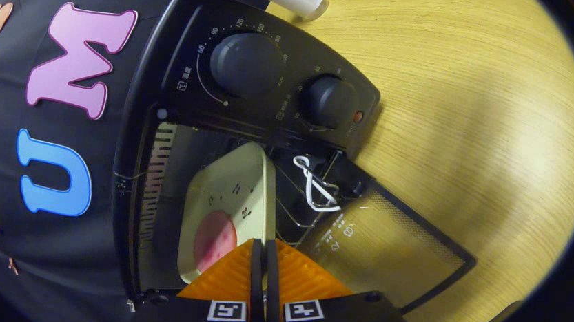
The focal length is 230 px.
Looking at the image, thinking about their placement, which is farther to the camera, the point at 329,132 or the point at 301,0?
the point at 301,0

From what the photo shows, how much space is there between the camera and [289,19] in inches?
13.94

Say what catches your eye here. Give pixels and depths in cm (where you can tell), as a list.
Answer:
- open toaster oven (258, 87): 9.9 cm
- glass door (388, 245)
- wooden table (471, 102)
- pale square plate (230, 190)

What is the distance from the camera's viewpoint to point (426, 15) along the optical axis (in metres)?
0.149

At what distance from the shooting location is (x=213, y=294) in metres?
0.081

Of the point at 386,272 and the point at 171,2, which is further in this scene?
the point at 386,272

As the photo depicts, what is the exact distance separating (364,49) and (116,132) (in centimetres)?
64.2

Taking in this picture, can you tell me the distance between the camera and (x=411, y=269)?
0.475 feet

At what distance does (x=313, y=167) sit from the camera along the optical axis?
6.86 inches

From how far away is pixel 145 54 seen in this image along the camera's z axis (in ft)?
0.244

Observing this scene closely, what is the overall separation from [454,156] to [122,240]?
0.822 ft

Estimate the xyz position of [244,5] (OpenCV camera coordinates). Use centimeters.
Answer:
(-1.8, -8.6, 8.3)

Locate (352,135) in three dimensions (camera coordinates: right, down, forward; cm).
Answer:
(5.2, -2.2, 17.4)

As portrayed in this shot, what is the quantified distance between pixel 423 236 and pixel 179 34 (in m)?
0.216

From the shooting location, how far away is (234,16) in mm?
84

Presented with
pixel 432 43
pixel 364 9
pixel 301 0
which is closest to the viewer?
pixel 432 43

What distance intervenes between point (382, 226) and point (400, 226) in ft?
0.056

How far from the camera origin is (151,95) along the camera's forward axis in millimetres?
85
